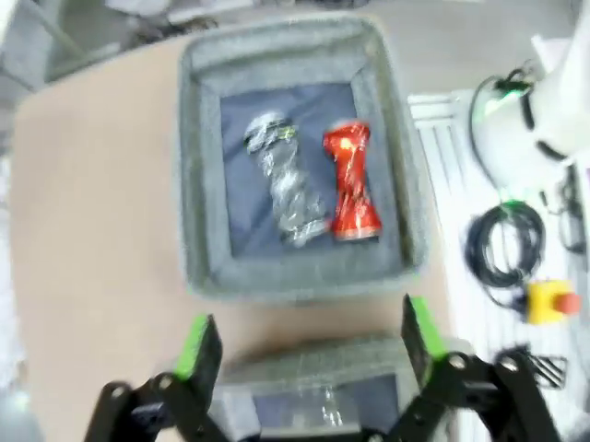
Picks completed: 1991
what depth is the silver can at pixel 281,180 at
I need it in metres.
About 0.347 meters.
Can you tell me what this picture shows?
A robot gripper with green-tipped fingers is above a table with two grey bins, one of which holds two crumpled cans, while cables and other equipment sit off to the right.
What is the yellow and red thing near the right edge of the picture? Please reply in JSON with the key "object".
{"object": "a yellow box with a red button, like an emergency stop"}
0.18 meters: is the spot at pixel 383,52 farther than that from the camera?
Yes.
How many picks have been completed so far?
1991 picks
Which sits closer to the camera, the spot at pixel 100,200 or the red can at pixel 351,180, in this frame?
The red can at pixel 351,180.
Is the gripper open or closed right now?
The gripper is open.
